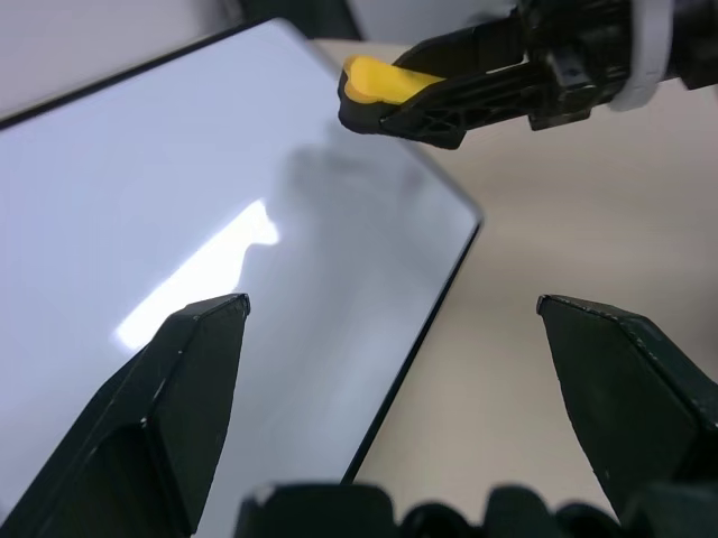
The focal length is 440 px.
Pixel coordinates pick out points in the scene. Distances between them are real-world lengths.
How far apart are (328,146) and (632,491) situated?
24.2cm

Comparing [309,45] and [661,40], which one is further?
[309,45]

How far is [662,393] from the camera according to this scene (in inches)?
2.57

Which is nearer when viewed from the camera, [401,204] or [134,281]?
[134,281]

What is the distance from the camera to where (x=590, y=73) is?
0.166 meters

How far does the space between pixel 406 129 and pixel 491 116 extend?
0.037 m

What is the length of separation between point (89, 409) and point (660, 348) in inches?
3.42

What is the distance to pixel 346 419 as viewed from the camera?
0.656 ft

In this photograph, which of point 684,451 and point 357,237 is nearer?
point 684,451

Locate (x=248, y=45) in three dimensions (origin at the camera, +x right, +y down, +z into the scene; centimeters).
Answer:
(-7.1, -14.5, 28.1)

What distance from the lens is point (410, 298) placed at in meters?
0.252

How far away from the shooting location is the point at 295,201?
0.792 feet

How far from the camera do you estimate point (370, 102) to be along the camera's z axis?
19.9 centimetres

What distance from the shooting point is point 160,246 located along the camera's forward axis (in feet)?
0.629

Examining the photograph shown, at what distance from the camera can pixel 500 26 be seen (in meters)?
0.204

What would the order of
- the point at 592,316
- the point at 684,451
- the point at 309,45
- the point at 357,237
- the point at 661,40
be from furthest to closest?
1. the point at 309,45
2. the point at 357,237
3. the point at 661,40
4. the point at 592,316
5. the point at 684,451

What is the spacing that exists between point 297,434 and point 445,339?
0.333 ft

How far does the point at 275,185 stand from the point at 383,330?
0.318 ft

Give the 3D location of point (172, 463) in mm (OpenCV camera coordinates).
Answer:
(-27, 28, 64)

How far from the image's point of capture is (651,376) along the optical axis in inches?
2.66

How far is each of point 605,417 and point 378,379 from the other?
146mm

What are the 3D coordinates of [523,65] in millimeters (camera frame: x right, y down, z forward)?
(67, -84, 178)

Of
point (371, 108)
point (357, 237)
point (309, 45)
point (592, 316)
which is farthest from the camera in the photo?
point (309, 45)
